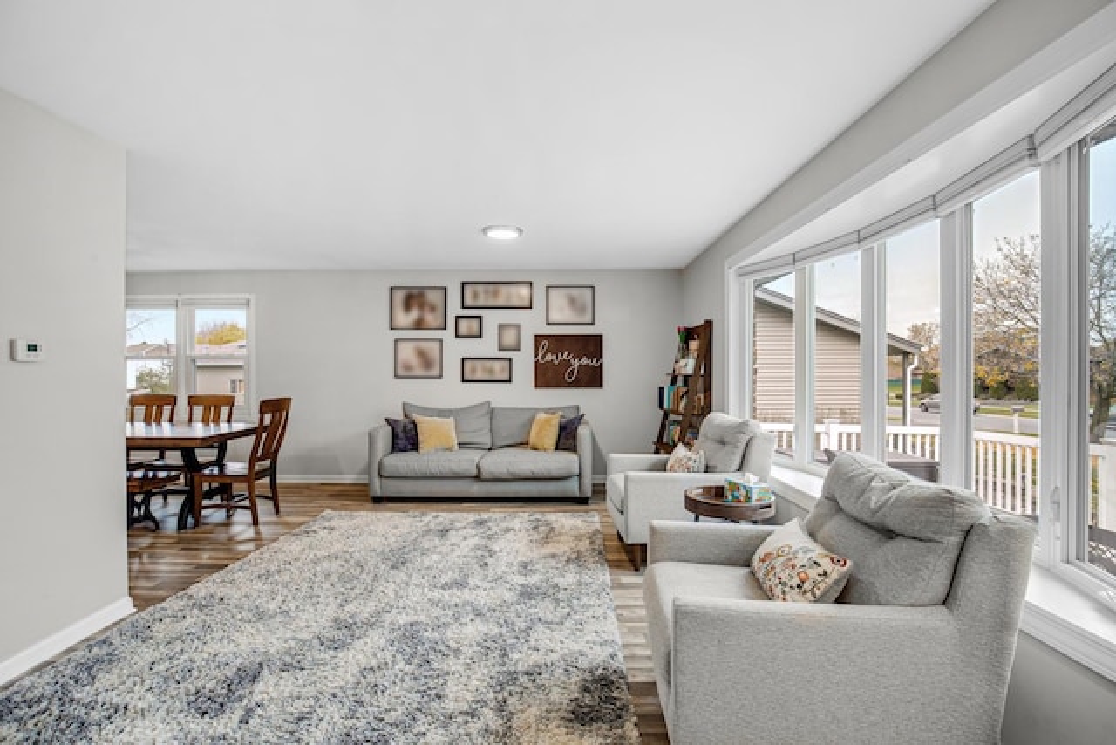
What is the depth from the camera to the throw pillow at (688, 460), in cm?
378.9
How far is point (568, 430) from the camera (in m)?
5.477
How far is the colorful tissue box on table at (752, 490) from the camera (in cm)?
279.5
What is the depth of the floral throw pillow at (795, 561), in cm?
180.3
